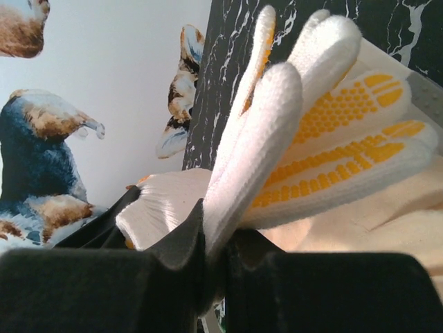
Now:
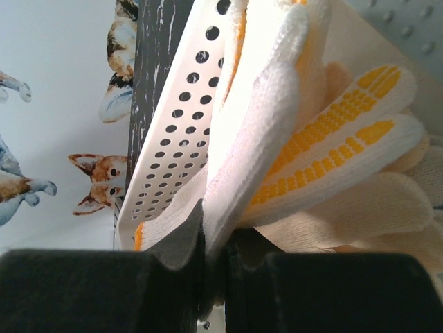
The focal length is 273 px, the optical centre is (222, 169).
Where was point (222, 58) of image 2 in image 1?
hidden
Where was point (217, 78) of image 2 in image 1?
hidden
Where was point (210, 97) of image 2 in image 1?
hidden
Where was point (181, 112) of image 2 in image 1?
hidden
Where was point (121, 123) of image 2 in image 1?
[173, 159]
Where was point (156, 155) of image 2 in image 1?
hidden
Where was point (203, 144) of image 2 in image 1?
hidden
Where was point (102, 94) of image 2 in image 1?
[160, 133]
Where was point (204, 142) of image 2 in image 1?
hidden
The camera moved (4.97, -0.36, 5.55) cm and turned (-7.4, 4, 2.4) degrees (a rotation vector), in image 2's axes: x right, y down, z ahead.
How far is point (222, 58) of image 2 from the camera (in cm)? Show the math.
Same point in image 1: hidden, so can't triangulate
Depth by eye ~ 16.3 cm
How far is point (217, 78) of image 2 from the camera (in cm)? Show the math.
Same point in image 1: hidden, so can't triangulate
Depth by eye ~ 17.4 cm
